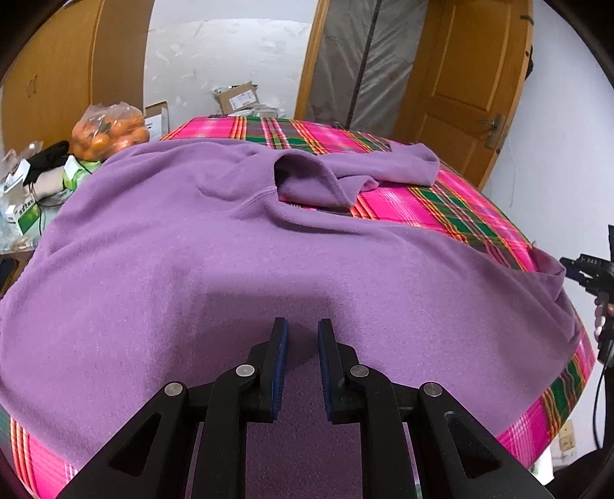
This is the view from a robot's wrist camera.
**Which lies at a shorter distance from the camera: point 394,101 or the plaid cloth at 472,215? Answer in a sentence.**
When point 394,101 and the plaid cloth at 472,215 are compared by distance to the camera, the closer is the plaid cloth at 472,215.

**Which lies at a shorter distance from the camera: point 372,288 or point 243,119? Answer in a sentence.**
When point 372,288 and point 243,119 are compared by distance to the camera, the closer is point 372,288.

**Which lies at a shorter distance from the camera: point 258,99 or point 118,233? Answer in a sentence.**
When point 258,99 and point 118,233 are compared by distance to the camera, the closer is point 118,233.

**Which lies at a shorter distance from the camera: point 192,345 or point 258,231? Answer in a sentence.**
When point 192,345 and point 258,231 are compared by distance to the camera, the closer is point 192,345.

